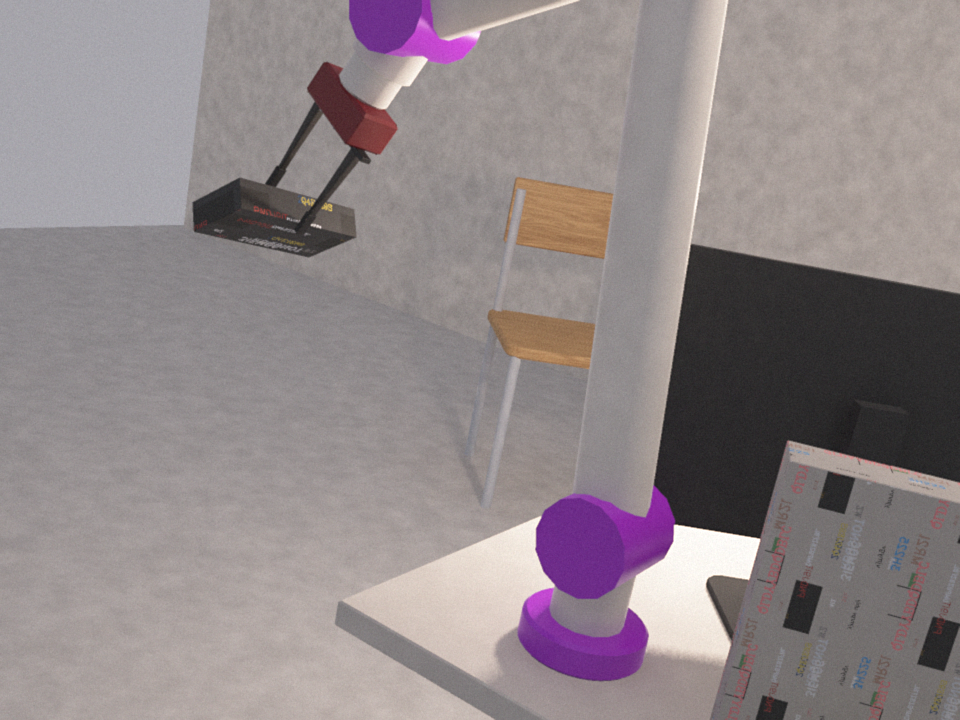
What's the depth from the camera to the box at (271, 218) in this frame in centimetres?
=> Approx. 127 cm
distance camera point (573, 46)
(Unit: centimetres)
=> Approx. 432 cm
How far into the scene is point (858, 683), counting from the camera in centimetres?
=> Approx. 95 cm
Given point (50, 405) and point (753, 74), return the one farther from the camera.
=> Point (753, 74)
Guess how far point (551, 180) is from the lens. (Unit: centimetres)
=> Approx. 444 cm
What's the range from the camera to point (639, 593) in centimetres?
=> Approx. 130 cm
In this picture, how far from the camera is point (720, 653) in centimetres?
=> Approx. 120 cm
